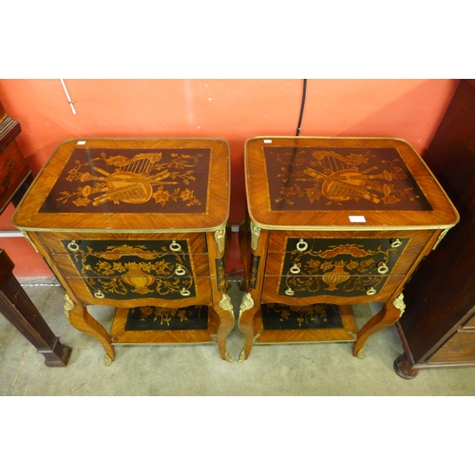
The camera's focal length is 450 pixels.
### What's the camera's distance to the wooden table top at (130, 186)? (in feet) Just the number.
4

### What is the distance between the wooden table top at (130, 186) and the spot at (217, 367), measured point to point? (in feet) Just the number.
2

### which one closer to camera, the spot at (312, 110) or the drawer front at (121, 240)?
drawer front at (121, 240)

### Work out whether the spot at (217, 367) or the spot at (135, 283) is the more distant one.
spot at (217, 367)

### What's the z-distance of the spot at (312, 102) from the camera? (in feet) Just the number.
4

### Let me check the distance from the spot at (312, 110) to the spot at (135, 283). (in feet) Just the number.
2

### Estimate the real-world distance between the drawer front at (121, 240) and the spot at (312, 102). (in feet) Just the number.
2

